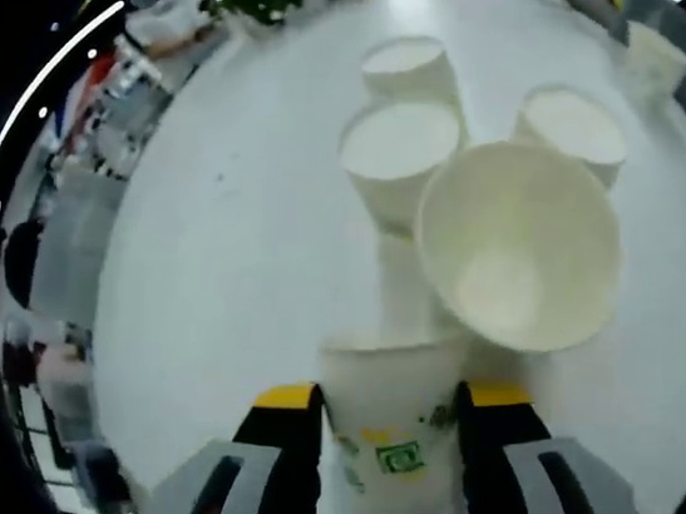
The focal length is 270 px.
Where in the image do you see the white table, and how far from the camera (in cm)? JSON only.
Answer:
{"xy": [243, 263], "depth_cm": 23.9}

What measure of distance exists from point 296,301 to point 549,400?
189mm

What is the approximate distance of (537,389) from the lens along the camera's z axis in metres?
0.11

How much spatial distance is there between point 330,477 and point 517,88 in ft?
1.23

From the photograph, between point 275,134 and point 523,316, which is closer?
point 523,316

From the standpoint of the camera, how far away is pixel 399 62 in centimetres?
12.6

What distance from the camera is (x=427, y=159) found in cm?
9.7

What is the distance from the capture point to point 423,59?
119mm

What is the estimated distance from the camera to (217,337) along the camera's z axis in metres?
0.23

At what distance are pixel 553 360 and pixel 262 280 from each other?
22.5cm

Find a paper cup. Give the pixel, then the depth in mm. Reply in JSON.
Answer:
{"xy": [391, 433], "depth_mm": 82}

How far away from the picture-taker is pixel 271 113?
0.32m

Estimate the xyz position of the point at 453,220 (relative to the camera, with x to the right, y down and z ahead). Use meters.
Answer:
(0.039, -0.014, 0.089)

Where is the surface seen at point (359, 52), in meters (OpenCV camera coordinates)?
(0.010, -0.296, 0.302)

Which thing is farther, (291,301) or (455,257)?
(291,301)

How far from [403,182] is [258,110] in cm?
34.0

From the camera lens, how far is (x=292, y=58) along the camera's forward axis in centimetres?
38.4

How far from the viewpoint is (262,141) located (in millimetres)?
300

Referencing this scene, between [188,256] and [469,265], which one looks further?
[188,256]
